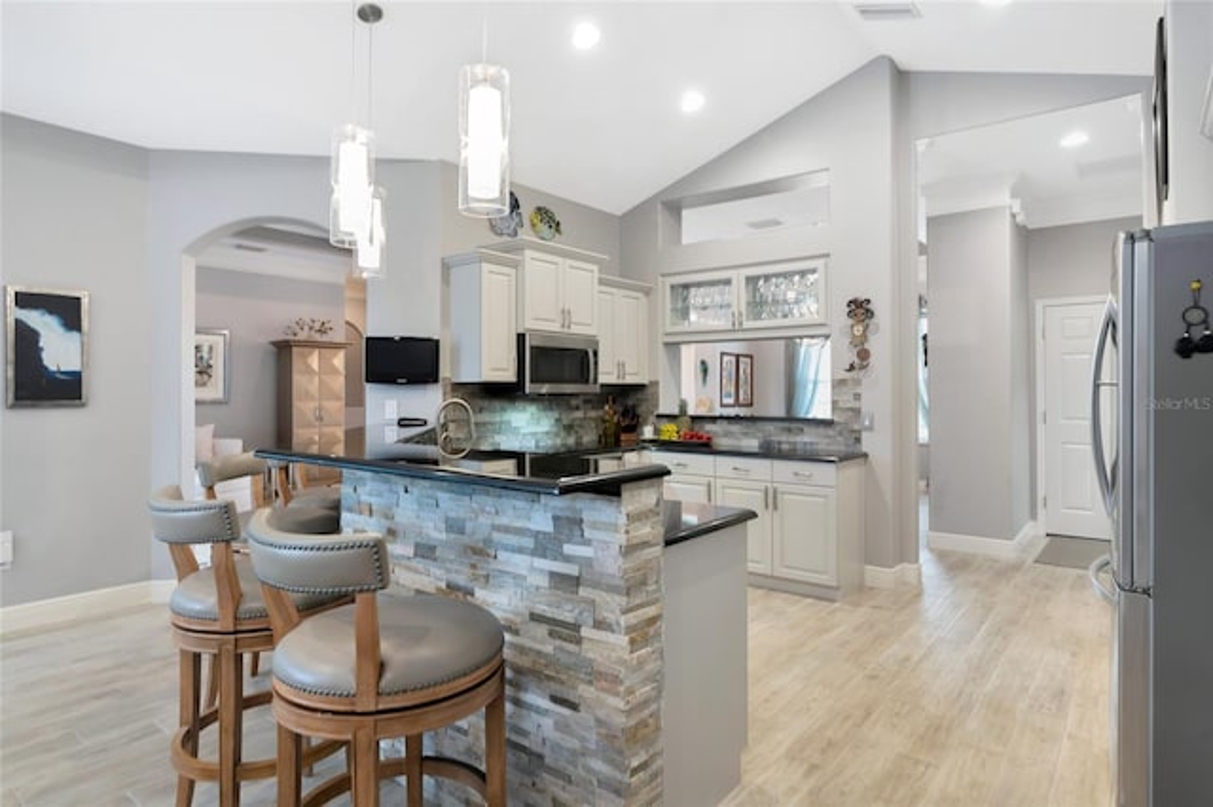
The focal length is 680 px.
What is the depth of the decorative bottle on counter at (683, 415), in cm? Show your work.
Endpoints: (679, 398), (685, 433)
Actual size ≈ 30.7 cm
Apparent size = √((685 − 679)² + (433 − 398)²) = 36 px
Depth = focal length × actual size ÷ apparent size = 680 × 30.7 ÷ 36 = 579.9 cm
